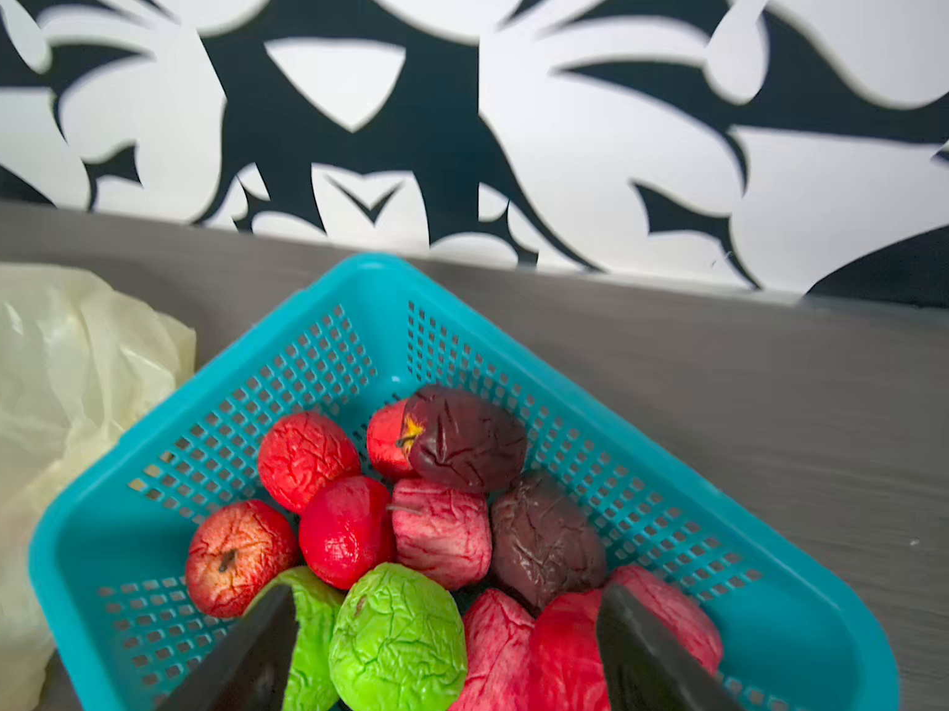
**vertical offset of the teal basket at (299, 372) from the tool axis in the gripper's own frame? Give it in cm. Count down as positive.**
4.7

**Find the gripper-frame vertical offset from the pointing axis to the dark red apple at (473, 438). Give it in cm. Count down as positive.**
4.9

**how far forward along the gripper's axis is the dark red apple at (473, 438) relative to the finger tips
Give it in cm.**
12.7

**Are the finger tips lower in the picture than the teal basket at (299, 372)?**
yes

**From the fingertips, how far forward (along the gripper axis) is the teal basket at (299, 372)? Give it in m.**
0.199

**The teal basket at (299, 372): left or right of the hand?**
left

